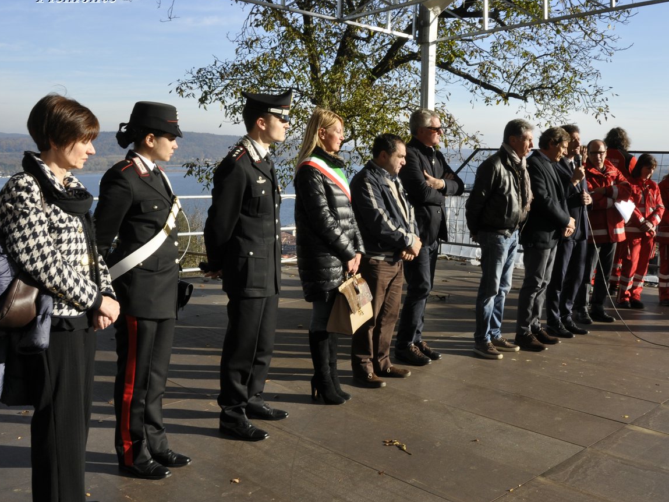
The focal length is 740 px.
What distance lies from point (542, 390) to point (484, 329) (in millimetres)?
1069

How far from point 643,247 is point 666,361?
286 centimetres

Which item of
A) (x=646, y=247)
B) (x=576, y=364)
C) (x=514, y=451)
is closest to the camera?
(x=514, y=451)

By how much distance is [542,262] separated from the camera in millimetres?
6663

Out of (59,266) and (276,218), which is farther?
(276,218)

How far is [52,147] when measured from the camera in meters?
2.96

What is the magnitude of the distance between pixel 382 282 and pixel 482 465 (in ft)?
5.82

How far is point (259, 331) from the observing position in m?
4.56

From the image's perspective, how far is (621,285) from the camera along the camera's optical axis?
28.9 feet

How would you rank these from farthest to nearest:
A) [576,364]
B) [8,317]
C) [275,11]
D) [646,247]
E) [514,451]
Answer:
[275,11], [646,247], [576,364], [514,451], [8,317]

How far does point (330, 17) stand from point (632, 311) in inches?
226

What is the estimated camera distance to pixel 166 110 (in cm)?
388

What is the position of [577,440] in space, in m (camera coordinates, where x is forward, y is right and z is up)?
(4.49, 1.50, -1.17)

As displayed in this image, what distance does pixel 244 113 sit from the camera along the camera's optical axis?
447cm

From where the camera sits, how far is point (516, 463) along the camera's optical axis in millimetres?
4144

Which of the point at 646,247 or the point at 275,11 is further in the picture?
the point at 275,11

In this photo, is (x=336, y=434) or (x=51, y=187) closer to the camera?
(x=51, y=187)

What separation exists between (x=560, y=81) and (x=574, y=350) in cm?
1072

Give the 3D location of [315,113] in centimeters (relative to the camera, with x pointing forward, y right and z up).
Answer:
(497, -13, 92)

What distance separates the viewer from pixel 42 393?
2.96 m

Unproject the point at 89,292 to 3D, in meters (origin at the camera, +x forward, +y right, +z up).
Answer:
(3.01, -0.97, -0.17)

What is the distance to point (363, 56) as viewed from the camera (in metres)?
15.3

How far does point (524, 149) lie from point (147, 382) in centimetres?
393
